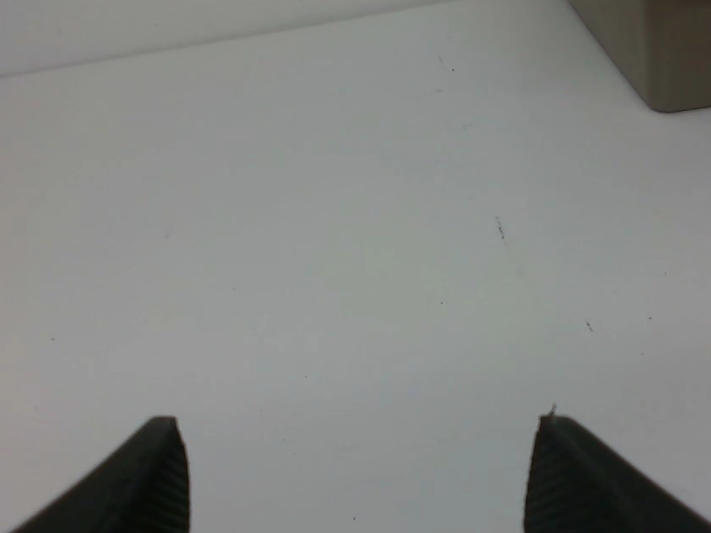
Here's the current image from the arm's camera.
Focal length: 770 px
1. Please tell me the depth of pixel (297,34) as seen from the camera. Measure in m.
0.551 metres.
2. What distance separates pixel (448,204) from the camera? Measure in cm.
38.5 centimetres.
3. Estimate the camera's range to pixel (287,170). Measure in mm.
422 millimetres.
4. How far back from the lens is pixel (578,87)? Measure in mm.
454 millimetres.
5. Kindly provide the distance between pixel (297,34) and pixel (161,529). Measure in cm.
49.2 centimetres.
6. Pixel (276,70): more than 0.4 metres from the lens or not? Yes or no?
Yes.
